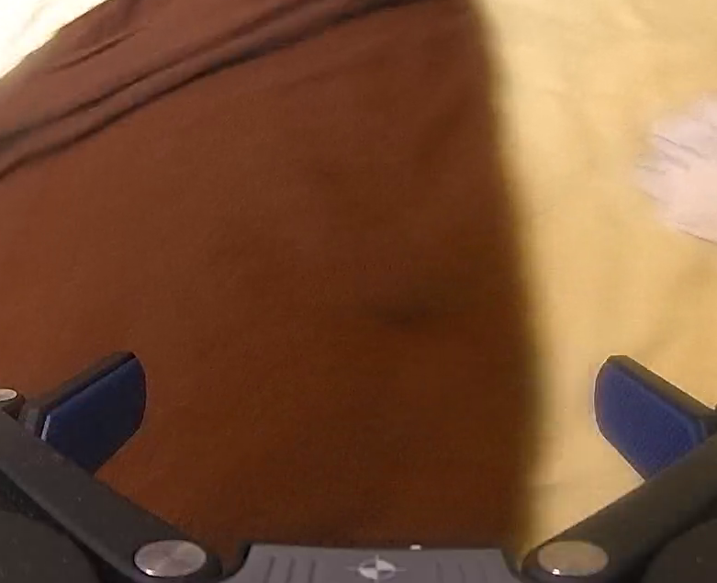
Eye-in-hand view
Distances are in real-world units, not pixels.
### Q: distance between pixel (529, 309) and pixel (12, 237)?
about 28.6 centimetres

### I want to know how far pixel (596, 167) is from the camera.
about 22.0 centimetres

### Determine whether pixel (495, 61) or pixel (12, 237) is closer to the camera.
pixel (495, 61)

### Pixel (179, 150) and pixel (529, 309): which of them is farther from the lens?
pixel (179, 150)

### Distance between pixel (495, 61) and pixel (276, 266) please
about 12.5 centimetres

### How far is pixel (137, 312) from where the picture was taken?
about 26.9 centimetres

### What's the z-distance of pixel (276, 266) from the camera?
about 25.3 centimetres

